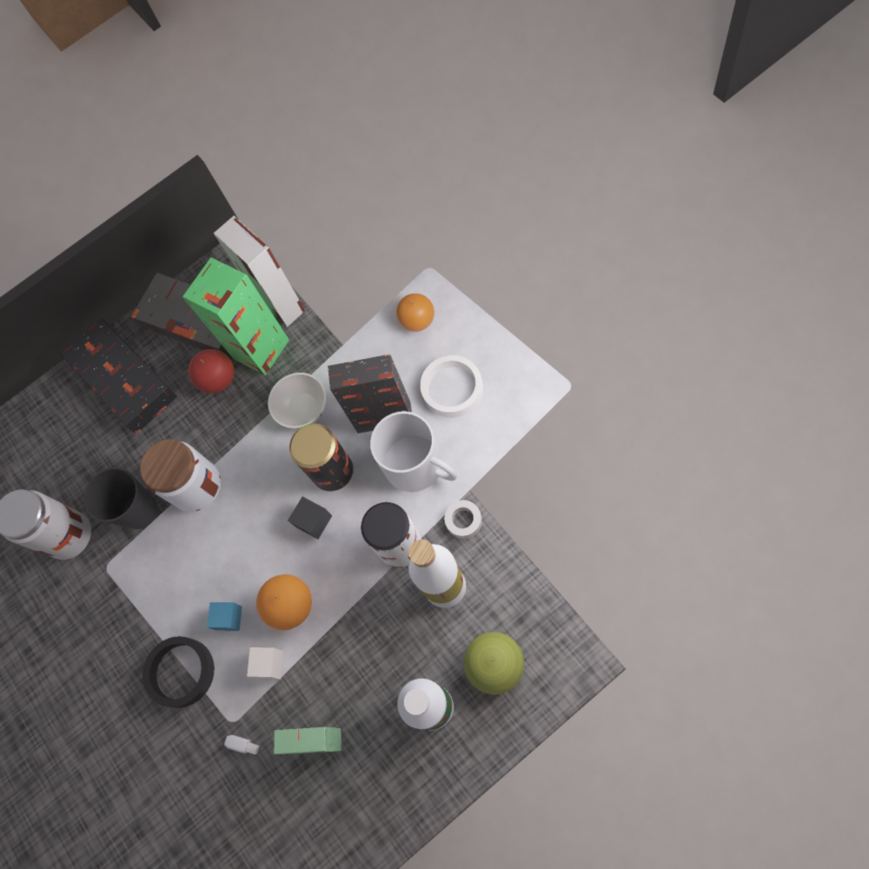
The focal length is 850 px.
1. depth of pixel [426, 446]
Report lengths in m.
1.28 meters
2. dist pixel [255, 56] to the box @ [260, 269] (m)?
1.94 meters
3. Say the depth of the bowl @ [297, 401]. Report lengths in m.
1.34 meters
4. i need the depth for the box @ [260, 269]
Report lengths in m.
1.24 meters
